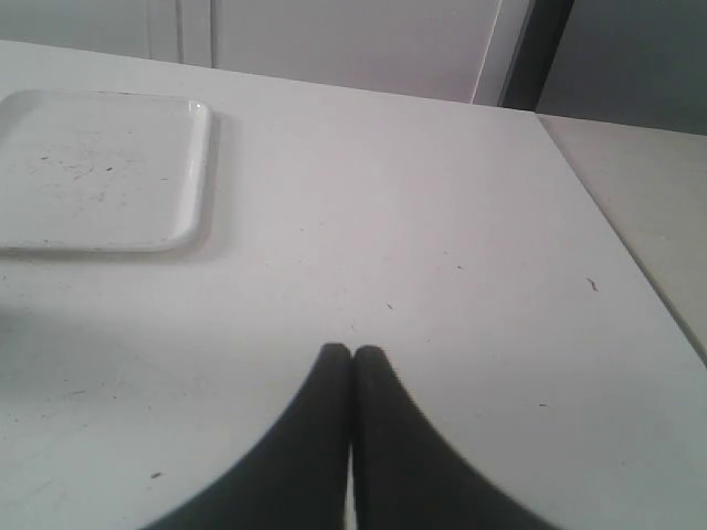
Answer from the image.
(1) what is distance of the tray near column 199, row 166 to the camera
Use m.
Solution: 0.499
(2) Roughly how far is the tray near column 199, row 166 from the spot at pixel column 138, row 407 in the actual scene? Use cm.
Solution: 25.9
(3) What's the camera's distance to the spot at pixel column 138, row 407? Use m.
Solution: 0.295
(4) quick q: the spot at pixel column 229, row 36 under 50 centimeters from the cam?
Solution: No.
